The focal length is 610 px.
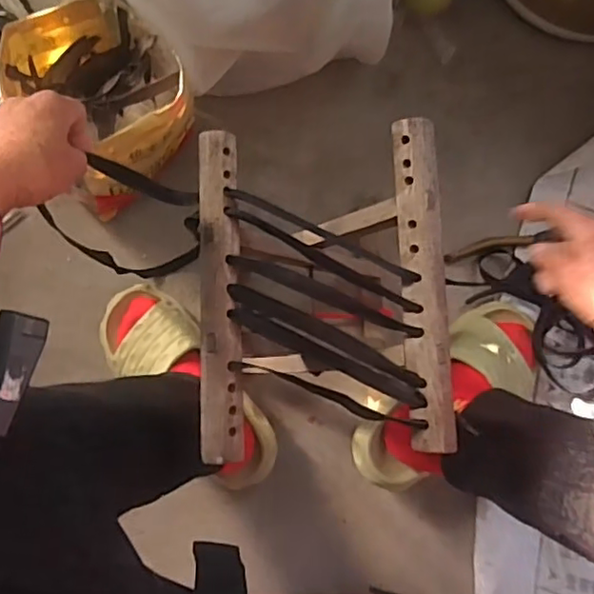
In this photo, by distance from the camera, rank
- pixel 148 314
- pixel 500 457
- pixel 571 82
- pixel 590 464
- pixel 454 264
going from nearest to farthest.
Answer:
pixel 590 464 → pixel 500 457 → pixel 148 314 → pixel 454 264 → pixel 571 82

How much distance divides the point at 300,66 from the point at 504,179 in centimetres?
33.0

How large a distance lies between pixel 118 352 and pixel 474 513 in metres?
0.442

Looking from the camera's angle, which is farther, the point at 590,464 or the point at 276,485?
the point at 276,485

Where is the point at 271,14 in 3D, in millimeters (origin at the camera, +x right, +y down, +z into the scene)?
(-28, -312, 637)

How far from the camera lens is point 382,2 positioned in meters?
0.614

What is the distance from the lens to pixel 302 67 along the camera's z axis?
71.5cm

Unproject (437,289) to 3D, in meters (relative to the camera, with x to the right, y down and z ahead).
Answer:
(0.112, -0.008, 0.504)

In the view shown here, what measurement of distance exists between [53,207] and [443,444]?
51.7cm

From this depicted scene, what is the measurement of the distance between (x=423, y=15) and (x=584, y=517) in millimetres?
610

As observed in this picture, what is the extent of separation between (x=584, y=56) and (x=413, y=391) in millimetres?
625

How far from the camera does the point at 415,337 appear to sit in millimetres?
506

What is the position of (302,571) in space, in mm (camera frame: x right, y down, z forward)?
(2, 308, 740)

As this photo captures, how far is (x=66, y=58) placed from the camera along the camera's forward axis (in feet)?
2.170

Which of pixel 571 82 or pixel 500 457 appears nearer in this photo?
pixel 500 457

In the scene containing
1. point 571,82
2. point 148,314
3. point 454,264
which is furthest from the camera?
point 571,82

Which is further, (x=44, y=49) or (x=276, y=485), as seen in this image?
(x=276, y=485)

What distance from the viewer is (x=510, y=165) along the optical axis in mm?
855

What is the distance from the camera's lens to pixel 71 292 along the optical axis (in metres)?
0.780

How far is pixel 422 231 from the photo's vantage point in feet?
1.677

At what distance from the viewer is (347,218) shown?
0.570 m

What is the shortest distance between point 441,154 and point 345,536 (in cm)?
50.1

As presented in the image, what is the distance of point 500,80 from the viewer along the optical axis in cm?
85.0
